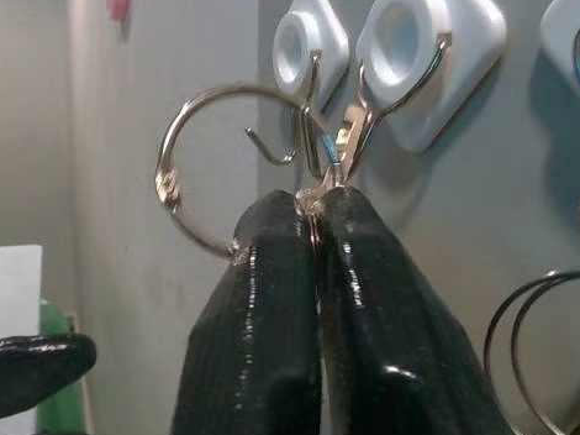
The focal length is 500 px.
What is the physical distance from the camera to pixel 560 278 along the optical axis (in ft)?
0.311

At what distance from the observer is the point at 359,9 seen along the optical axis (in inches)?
5.71

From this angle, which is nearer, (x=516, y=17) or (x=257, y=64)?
(x=516, y=17)

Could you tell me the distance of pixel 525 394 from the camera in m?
0.102

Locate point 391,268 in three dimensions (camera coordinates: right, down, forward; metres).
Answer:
(0.014, 0.007, 0.072)

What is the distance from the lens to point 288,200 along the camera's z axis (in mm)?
96

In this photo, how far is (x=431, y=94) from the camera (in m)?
0.116

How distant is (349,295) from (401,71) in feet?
0.241

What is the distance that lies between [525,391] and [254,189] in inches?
6.11

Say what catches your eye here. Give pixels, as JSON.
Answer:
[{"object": "key ring", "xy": [165, 169]}]

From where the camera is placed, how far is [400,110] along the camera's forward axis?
4.92 inches

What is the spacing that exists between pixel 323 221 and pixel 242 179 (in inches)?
6.57

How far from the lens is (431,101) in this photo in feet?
0.381

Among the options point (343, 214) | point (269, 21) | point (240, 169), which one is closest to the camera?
point (343, 214)

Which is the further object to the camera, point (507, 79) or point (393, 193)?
point (393, 193)

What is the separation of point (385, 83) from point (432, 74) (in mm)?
14

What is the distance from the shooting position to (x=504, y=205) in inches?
4.17

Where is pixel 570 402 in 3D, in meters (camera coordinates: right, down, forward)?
(0.052, 0.034, 0.096)
